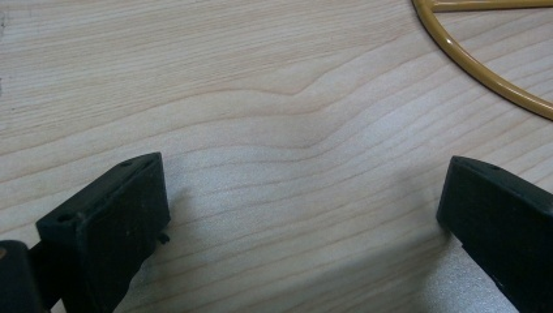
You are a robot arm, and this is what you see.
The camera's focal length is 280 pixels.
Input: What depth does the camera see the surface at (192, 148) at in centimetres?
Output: It's roughly 13.1 centimetres from the lens.
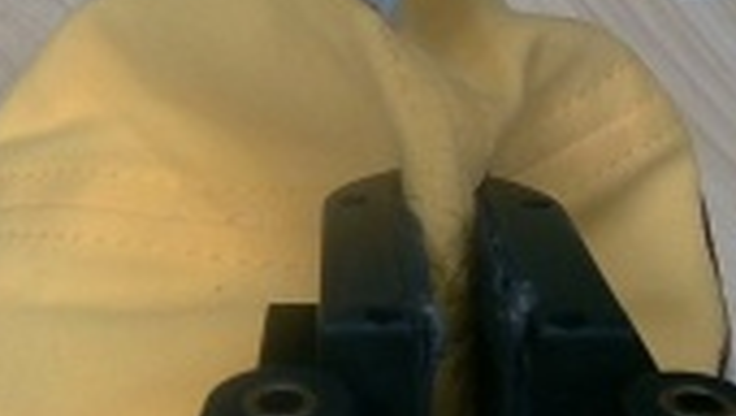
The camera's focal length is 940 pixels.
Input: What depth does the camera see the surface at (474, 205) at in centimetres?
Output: It's roughly 11.1 centimetres from the lens.
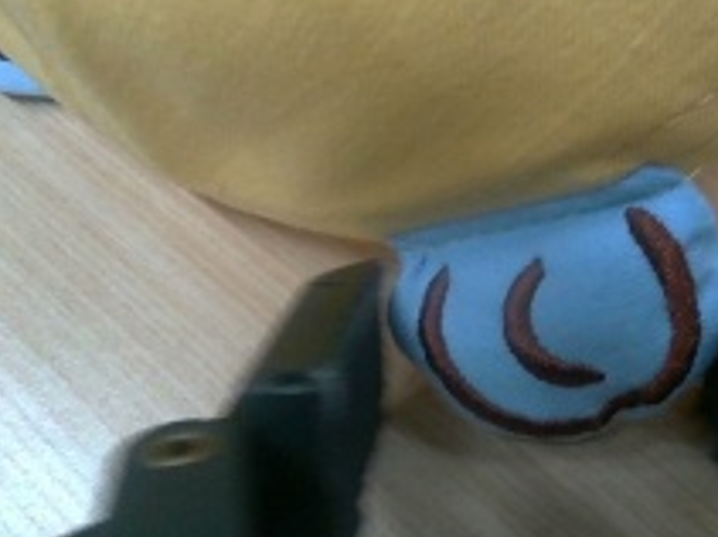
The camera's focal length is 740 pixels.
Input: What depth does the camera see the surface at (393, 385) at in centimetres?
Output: It's roughly 11.4 centimetres from the lens.
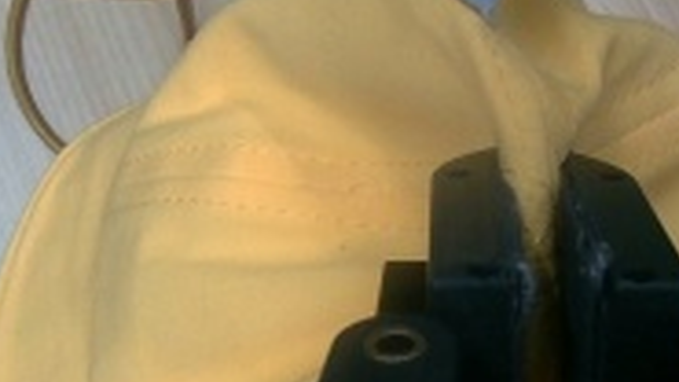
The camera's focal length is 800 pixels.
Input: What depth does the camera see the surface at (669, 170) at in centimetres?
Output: It's roughly 14.3 centimetres from the lens.
